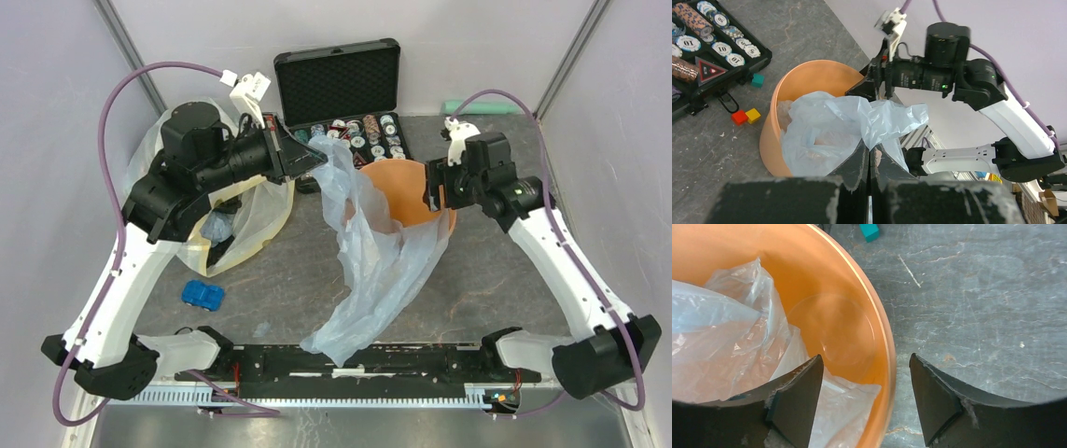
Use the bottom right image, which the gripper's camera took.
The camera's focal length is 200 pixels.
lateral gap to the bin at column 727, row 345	left: 135 millimetres
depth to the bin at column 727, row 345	194 millimetres
